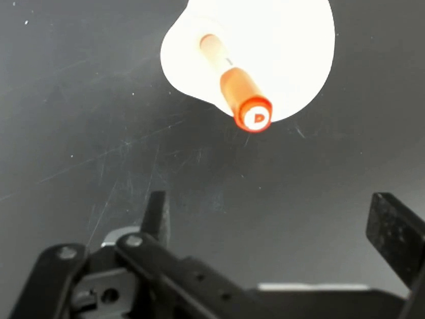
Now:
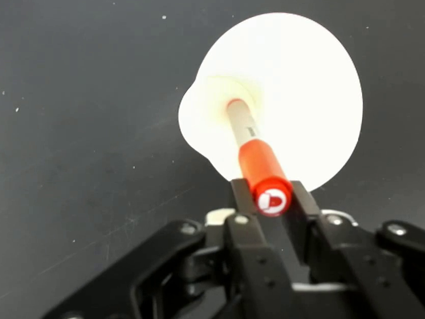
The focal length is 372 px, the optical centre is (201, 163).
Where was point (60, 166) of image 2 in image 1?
[64, 83]
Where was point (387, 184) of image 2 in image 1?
[360, 139]
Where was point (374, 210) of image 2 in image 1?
[346, 161]
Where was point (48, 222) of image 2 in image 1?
[49, 136]
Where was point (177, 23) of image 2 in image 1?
out of view
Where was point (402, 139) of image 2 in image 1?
[380, 99]
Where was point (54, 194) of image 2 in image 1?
[56, 110]
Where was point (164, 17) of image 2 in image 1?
out of view
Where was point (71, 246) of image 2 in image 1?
[69, 161]
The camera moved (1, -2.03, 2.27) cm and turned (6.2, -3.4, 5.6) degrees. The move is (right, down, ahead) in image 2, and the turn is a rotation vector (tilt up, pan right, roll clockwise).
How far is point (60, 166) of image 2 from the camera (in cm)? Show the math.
In image 1: (64, 83)
Lens distortion: small
Corrected for the turn = (64, 83) rotated by (-6.2, 3.4, -5.6) degrees = (85, 138)
Shift in y = 138 - 166 = -28 px
Pixels from centre = 138 - 163 = -25 px
Depth = (focal length · move down - pixels from centre · move ahead) / shift = (372 · (-2.03) - (-25) · 2.27) / (-28) = (-755.16 - (-56.75)) / (-28) = -698.41 / (-28) = 24.9 cm
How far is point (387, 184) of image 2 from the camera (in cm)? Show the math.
In image 1: (360, 139)
Lens distortion: small
Corrected for the turn = (360, 139) rotated by (-6.2, 3.4, -5.6) degrees = (385, 162)
Shift in y = 162 - 184 = -22 px
Pixels from centre = 162 - 163 = -1 px
Depth = (focal length · move down - pixels from centre · move ahead) / shift = (372 · (-2.03) - (-1) · 2.27) / (-22) = (-755.16 - (-2.27)) / (-22) = -752.89 / (-22) = 34.2 cm
